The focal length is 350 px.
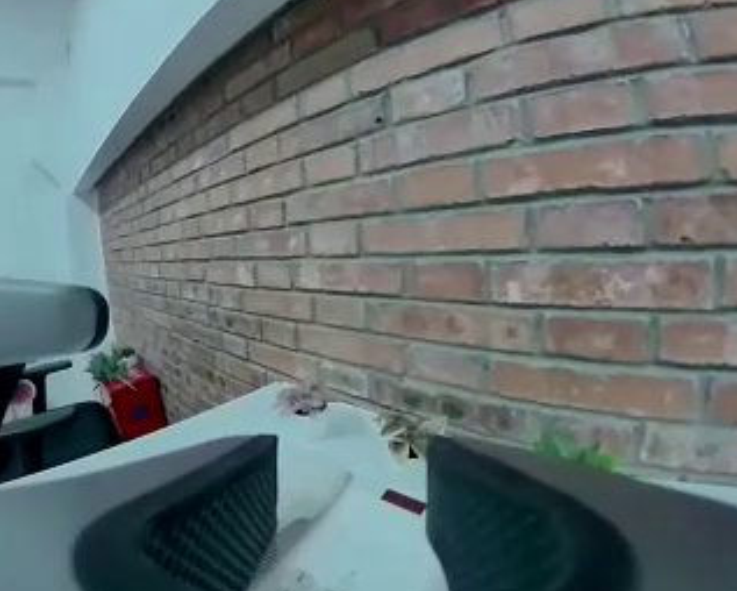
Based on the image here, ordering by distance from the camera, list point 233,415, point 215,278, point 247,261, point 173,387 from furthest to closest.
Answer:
point 173,387, point 215,278, point 247,261, point 233,415

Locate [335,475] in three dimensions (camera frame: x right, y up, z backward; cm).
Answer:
(-2.7, -15.9, -29.4)

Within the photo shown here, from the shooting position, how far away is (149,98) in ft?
2.29

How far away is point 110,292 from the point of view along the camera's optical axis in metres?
1.65

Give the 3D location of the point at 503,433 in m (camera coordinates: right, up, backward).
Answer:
(0.168, -0.174, -0.416)

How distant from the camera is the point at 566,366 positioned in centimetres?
35.7

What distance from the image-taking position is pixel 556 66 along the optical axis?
299 millimetres

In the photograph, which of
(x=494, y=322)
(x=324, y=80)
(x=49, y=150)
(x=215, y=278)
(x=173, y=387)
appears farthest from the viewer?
(x=49, y=150)

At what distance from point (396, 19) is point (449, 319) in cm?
41.0

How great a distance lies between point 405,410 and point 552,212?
0.33 m

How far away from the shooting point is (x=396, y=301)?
484 millimetres

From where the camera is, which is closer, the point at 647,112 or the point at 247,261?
the point at 647,112

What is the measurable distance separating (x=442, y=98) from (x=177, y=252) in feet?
2.80

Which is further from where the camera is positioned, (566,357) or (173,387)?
(173,387)

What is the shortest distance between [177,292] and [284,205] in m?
0.58

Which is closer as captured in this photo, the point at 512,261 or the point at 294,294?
the point at 512,261

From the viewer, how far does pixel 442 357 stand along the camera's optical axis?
45.3cm

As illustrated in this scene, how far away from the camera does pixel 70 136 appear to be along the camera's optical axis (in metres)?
1.39

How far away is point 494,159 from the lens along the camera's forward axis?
36.4 centimetres

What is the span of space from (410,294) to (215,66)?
2.294 feet

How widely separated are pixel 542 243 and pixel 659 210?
120mm

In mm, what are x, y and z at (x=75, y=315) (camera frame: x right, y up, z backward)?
(-99, -9, -98)

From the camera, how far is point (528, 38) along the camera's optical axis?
307mm
